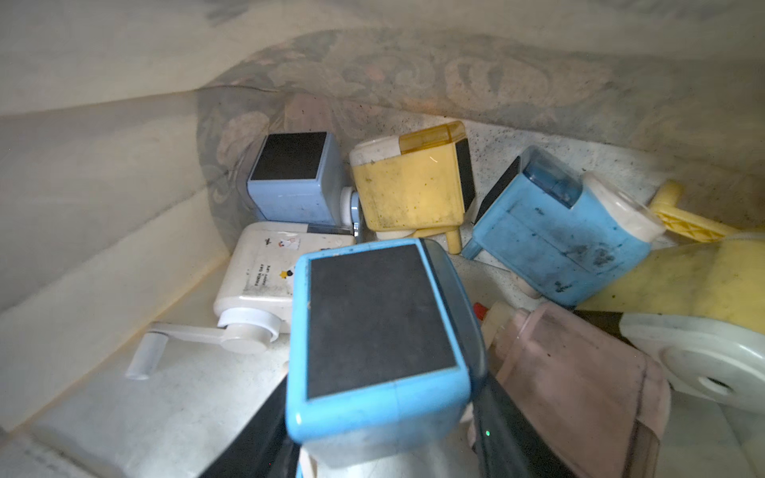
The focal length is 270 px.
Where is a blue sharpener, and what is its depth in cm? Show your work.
Position in the image: (386, 377)
Edge pixels: (289, 366), (480, 333)
Size in pixels = √((480 - 289)² + (366 - 333)²) = 194 px
Actual size ≈ 5.3 cm
Depth = focal length · actual size / size in pixels = 270 · 5.3 / 194 = 7.4 cm
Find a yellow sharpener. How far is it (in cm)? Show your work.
Position in the image: (412, 171)
Edge pixels: (363, 208), (473, 183)
Size in pixels = √((473 - 363)² + (208 - 183)²) = 113 px
Actual size ≈ 7.6 cm
Depth = focal length · actual size / size in pixels = 270 · 7.6 / 113 = 18.2 cm
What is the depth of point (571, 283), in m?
0.157
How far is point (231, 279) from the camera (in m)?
0.157
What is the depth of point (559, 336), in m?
0.128
